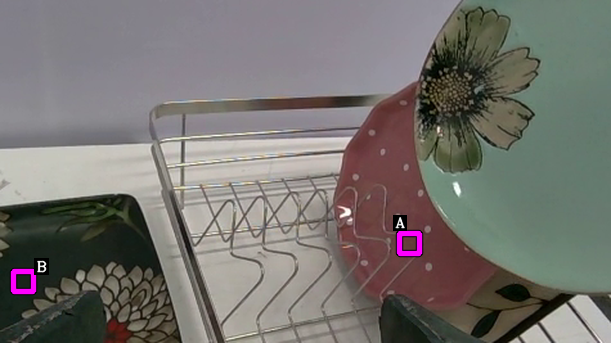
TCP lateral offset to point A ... 14 cm to the right
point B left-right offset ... 19 cm to the left
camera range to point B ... 41 cm
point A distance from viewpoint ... 44 cm
